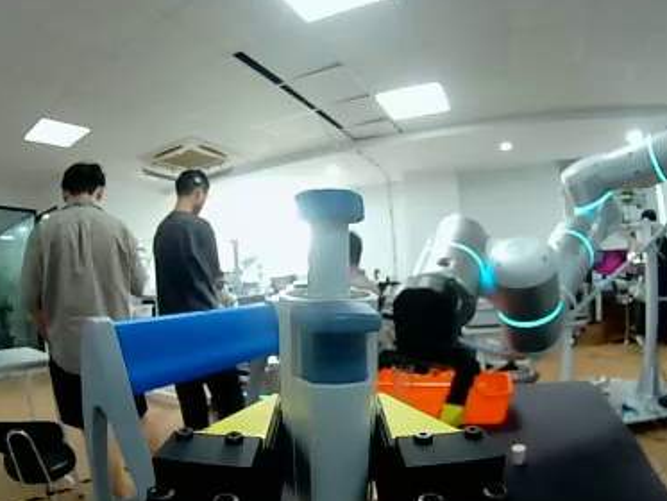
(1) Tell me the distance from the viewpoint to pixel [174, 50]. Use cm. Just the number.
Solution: 218.1
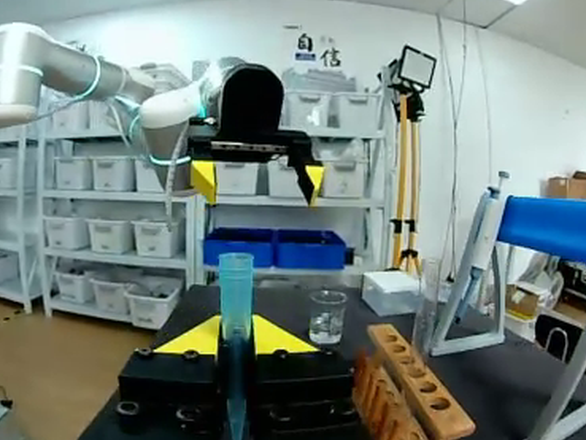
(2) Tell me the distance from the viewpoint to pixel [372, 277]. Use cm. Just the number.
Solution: 76.2
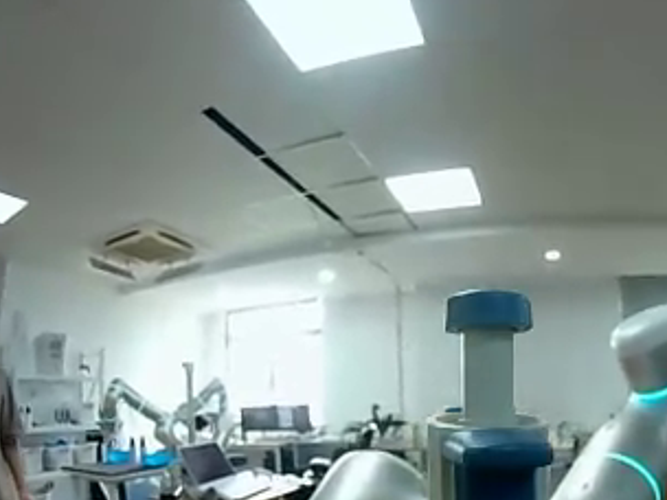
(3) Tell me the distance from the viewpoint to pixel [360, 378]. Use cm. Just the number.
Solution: 537.9
